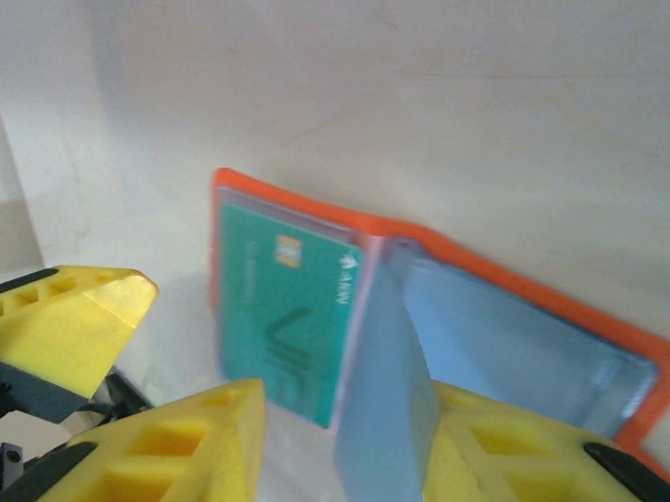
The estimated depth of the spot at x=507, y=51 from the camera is 4 in.
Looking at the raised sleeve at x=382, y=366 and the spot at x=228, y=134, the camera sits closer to the raised sleeve at x=382, y=366.
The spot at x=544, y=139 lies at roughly 4 in from the camera.
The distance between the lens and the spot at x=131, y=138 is 9 in.
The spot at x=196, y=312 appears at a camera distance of 10 in.
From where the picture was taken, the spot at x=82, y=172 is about 13 in away.
